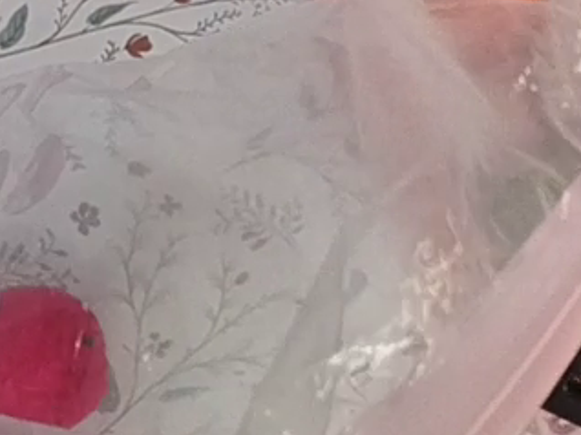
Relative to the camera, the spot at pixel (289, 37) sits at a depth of 34.3 centimetres.
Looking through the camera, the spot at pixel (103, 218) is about 32.2 centimetres away.
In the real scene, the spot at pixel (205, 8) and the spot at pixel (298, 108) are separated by 8.6 centimetres, point to point.
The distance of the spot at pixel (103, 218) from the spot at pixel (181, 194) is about 4.4 centimetres.
